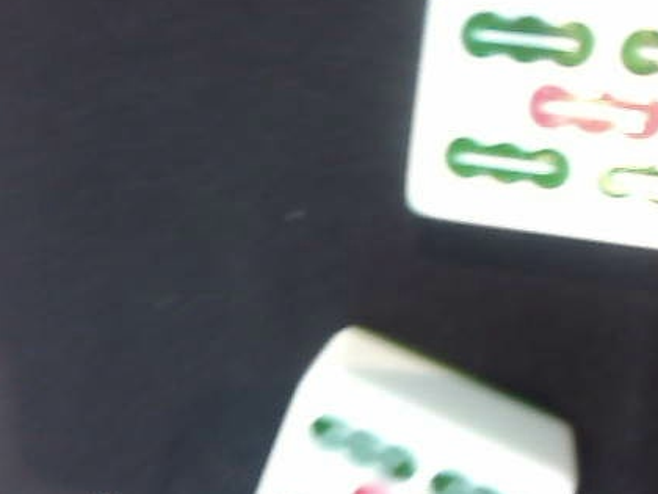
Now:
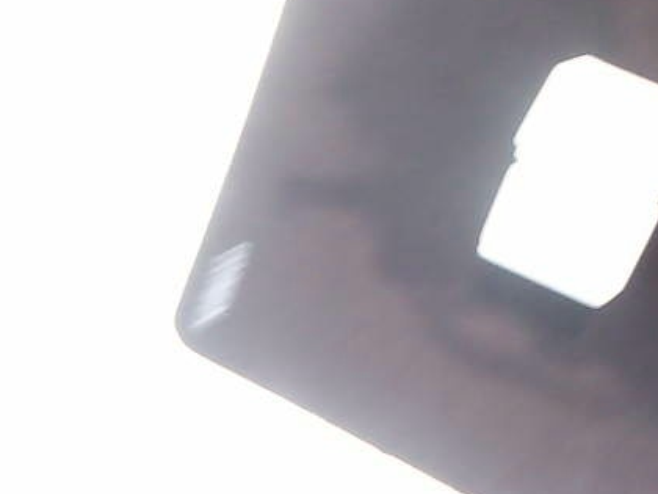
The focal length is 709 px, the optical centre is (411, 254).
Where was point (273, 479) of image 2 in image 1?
out of view
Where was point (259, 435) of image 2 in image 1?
out of view
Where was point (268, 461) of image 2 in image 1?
out of view
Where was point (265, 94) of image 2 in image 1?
out of view
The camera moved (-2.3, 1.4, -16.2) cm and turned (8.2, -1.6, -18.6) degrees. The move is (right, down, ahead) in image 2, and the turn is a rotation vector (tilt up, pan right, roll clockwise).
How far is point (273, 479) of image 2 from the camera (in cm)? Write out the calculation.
Same point in image 1: out of view, so can't triangulate
Estimated depth ≈ 31.6 cm
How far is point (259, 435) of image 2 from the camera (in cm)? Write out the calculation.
Same point in image 1: out of view, so can't triangulate
Estimated depth ≈ 31.6 cm
